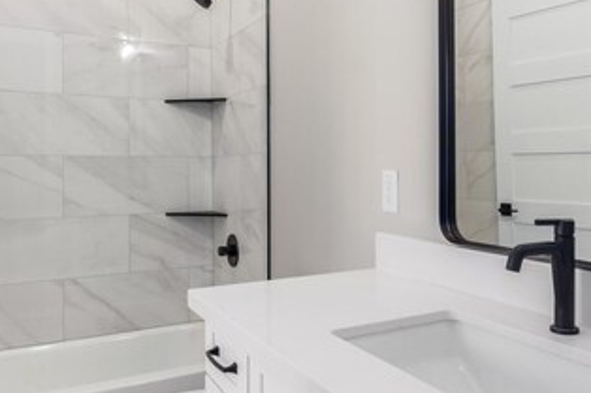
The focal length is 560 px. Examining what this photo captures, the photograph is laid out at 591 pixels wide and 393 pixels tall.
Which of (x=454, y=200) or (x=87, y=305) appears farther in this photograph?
(x=87, y=305)

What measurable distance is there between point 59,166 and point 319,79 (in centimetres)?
143

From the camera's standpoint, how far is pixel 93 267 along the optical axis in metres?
2.72

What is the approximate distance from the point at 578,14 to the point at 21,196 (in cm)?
239

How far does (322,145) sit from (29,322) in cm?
165

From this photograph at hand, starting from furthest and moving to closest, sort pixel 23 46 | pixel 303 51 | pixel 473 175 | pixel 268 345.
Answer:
pixel 23 46, pixel 303 51, pixel 473 175, pixel 268 345

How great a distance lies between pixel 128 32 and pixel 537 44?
215cm

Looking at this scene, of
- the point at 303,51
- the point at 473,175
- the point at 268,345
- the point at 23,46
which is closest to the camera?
the point at 268,345

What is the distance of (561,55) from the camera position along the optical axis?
0.99m

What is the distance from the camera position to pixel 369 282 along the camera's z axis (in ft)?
4.34

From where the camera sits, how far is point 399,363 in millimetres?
1008

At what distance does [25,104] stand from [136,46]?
0.55 meters

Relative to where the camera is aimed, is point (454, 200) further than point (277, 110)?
No

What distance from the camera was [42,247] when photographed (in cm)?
264

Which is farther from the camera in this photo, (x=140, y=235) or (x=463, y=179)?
(x=140, y=235)

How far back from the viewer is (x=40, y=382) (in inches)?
102

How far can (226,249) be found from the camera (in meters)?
2.59

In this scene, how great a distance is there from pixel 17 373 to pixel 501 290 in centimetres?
221

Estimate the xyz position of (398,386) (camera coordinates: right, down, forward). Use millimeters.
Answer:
(130, 234, 696)

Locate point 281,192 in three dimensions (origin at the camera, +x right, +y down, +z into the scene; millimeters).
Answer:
(-44, -19, 2106)

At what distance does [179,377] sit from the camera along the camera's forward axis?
2.30 meters

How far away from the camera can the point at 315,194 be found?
1.86 m

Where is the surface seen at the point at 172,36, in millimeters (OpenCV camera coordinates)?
(-601, -804, 2810)
